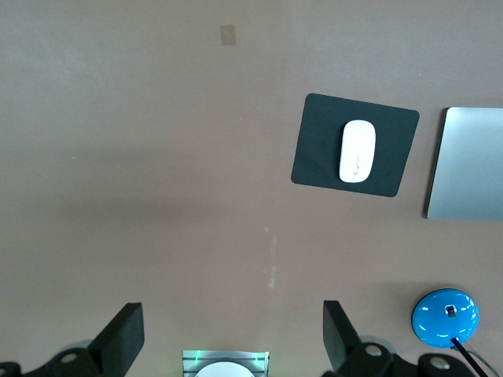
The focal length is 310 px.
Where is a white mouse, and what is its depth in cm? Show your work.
Pixel: (358, 137)
Endpoints: (354, 182), (361, 120)
Apparent size = √((361 − 354)² + (182 − 120)²) = 62 px
Physical size ≈ 11.0 cm
Distance from the camera = focal length × physical size / apparent size = 310 × 11.0 / 62 = 55.0 cm
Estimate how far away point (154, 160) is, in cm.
55.2
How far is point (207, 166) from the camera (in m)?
0.557
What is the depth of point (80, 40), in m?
0.493
